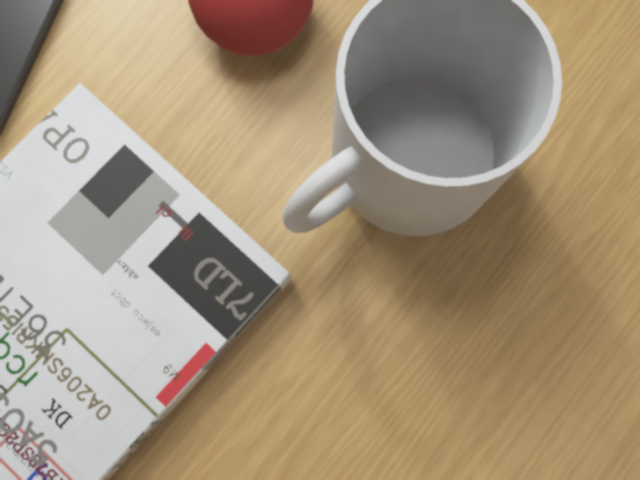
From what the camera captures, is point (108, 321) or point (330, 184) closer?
point (330, 184)

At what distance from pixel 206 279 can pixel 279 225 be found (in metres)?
0.048

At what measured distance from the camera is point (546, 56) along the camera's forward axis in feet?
0.983

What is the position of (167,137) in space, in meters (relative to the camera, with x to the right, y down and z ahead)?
(-0.077, -0.052, 0.401)

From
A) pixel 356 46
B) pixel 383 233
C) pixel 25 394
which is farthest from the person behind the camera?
pixel 383 233

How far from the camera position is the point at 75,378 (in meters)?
0.362

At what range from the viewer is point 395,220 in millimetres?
364

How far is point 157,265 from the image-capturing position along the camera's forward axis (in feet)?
1.216

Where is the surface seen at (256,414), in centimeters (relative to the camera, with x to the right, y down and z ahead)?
(-3.0, 8.4, 37.9)

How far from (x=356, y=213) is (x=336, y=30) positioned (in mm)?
98

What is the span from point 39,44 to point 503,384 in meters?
0.288

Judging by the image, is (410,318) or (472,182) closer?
(472,182)

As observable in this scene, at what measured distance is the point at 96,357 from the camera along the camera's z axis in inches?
14.31

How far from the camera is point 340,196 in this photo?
0.366 metres

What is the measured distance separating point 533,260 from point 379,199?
99 millimetres

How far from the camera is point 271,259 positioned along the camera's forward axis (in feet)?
1.217

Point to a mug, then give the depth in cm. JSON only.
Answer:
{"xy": [431, 113], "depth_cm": 39.9}

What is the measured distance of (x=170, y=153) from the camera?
1.312 feet
